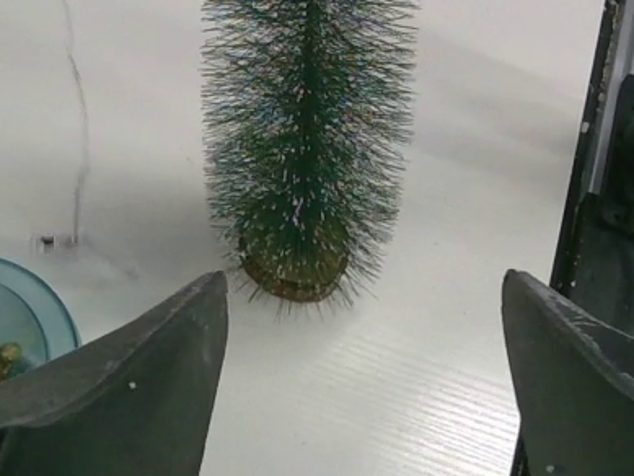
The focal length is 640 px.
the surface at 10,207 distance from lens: 49.8 centimeters
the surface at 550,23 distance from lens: 67.0 centimeters
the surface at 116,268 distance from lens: 48.0 centimeters
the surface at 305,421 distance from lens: 43.6 centimeters
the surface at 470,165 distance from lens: 56.1 centimeters
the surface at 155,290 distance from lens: 47.4 centimeters
